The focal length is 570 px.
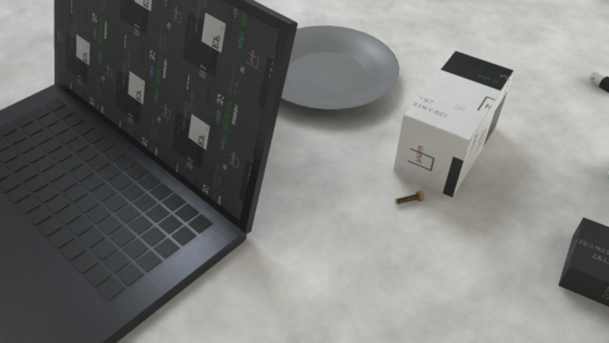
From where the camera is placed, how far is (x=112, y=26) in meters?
0.56

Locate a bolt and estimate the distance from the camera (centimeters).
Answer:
[410,198], 55.4 centimeters

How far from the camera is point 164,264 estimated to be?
48.9 centimetres

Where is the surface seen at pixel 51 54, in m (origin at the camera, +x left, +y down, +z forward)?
(0.320, -0.148, 0.724)

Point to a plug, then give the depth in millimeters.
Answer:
(600, 81), 690 millimeters

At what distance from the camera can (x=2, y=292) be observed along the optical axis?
0.47 metres

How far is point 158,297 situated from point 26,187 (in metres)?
0.19

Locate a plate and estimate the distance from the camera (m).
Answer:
[338,68], 0.708 m

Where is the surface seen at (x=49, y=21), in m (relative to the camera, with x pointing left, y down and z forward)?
(0.348, -0.204, 0.779)

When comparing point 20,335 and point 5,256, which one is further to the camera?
point 5,256

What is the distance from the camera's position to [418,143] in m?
0.55

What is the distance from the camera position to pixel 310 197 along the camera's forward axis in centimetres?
56.2

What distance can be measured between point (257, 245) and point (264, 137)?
0.11 meters

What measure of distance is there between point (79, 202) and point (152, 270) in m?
0.11

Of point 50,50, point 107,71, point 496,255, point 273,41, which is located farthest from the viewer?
point 50,50

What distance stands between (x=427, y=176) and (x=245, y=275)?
20.5 cm

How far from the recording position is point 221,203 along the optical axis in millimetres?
523

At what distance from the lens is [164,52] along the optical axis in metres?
0.51

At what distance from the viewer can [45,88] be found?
0.68 m

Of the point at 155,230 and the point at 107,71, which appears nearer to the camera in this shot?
the point at 155,230

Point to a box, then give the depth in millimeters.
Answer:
[451, 122], 528 millimeters
